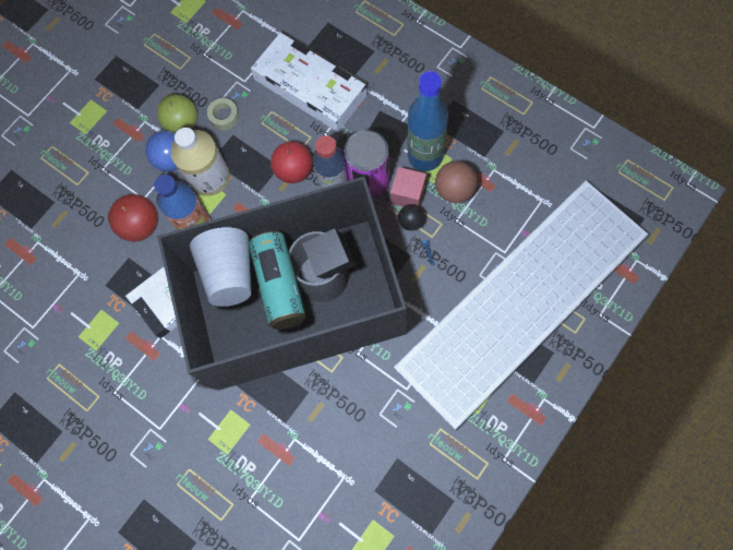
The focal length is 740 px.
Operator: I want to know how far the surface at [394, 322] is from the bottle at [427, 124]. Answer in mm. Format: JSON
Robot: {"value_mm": 292}
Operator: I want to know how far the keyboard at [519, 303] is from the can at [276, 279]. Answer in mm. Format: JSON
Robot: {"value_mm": 379}
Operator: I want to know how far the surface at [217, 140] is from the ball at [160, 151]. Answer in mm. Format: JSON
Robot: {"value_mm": 109}
